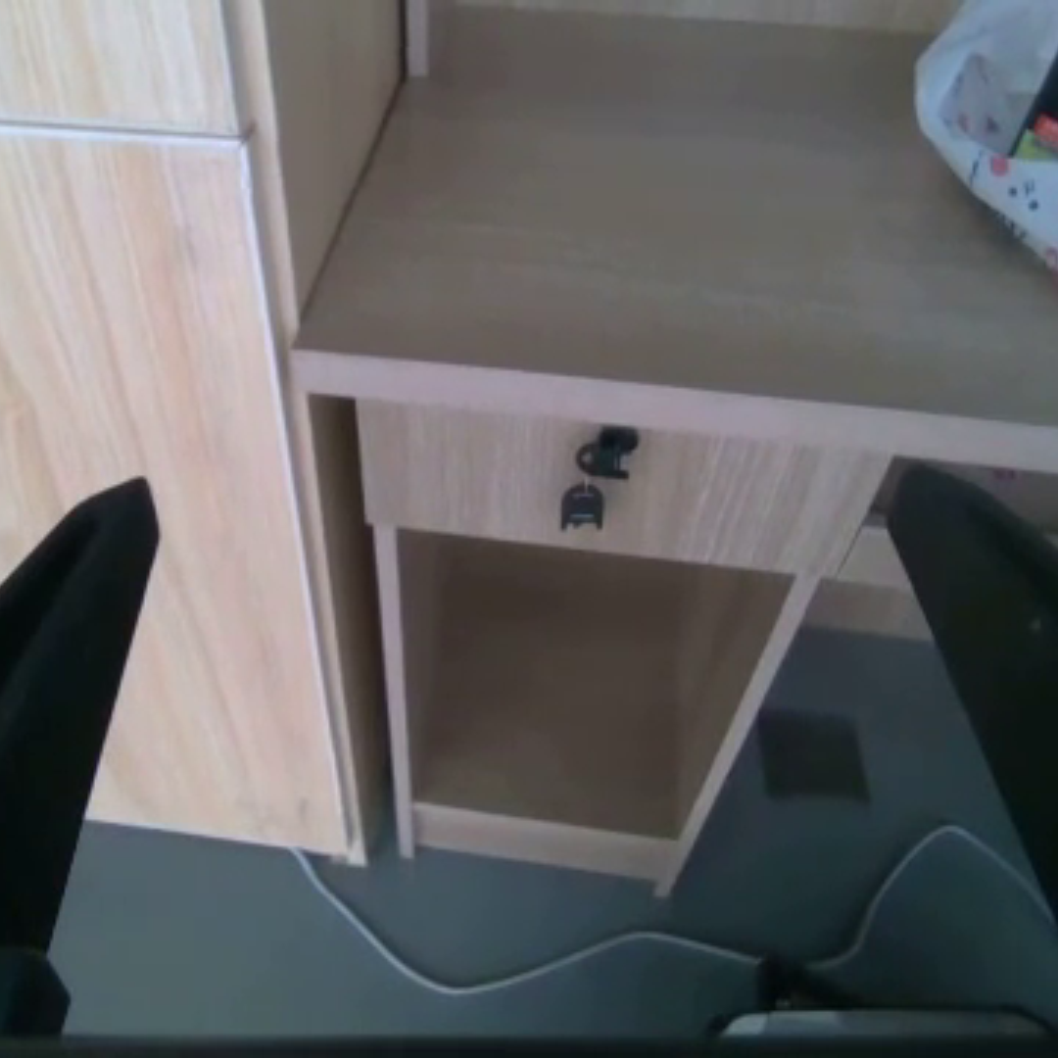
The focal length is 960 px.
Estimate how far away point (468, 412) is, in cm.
51.8
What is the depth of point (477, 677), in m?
1.038
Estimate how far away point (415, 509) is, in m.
0.588
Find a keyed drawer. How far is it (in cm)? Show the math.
Pixel: (753, 504)
Edge pixels: (362, 461), (865, 516)
Apparent size = sqrt((865 - 362)^2 + (516 - 461)^2) = 506 px
Actual size ≈ 29.0 cm
Depth = focal length * actual size / apparent size = 960 * 29.0 / 506 = 55.0 cm
